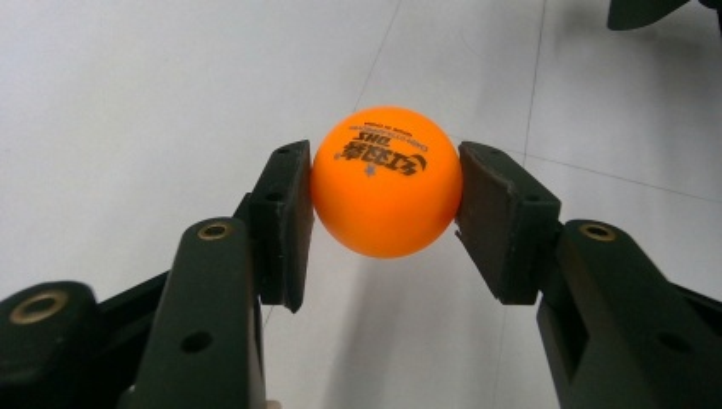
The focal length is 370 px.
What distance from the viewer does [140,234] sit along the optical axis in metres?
0.17

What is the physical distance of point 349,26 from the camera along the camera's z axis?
238 mm

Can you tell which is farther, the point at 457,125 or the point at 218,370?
the point at 457,125

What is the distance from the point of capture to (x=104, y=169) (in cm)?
18.3

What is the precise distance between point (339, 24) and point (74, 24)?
0.565 feet

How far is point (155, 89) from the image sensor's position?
8.27 inches

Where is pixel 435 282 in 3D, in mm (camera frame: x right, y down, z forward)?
(32, 33, 157)

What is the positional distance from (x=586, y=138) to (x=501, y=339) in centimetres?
12.0

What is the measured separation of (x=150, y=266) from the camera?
0.16 metres

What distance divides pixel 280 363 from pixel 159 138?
132mm

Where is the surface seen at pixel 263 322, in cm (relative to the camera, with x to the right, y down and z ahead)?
(-3.9, 4.8, 14.8)

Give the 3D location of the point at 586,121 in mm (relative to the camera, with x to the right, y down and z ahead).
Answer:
(125, -45, 201)

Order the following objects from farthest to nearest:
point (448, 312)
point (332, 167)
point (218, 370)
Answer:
point (448, 312) > point (332, 167) > point (218, 370)

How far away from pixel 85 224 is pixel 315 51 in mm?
154

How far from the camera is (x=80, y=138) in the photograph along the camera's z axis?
19.2cm

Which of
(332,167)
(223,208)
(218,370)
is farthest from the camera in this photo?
(223,208)

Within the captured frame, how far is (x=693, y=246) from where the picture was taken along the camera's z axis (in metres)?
0.17

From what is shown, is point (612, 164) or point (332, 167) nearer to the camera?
point (332, 167)

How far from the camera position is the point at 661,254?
164 millimetres

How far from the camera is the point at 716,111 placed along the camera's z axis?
0.20 m

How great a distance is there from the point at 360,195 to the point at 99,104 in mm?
200

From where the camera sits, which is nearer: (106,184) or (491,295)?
(491,295)
